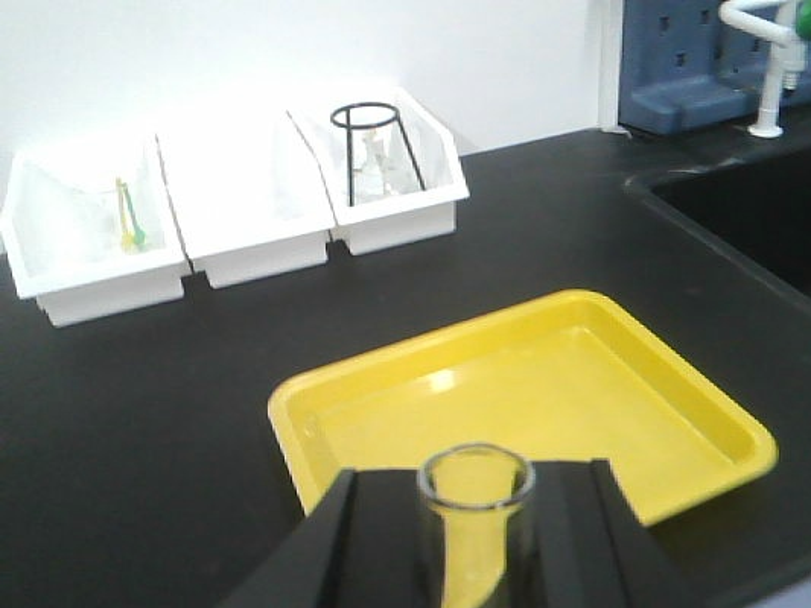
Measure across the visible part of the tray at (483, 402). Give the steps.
True size ~ 38.0 cm
Edges: (273, 395), (746, 412)
Apparent size = sqrt((746 - 273)**2 + (412 - 395)**2) = 473 px
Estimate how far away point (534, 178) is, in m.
1.020
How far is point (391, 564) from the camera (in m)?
0.098
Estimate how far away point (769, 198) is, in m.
1.078
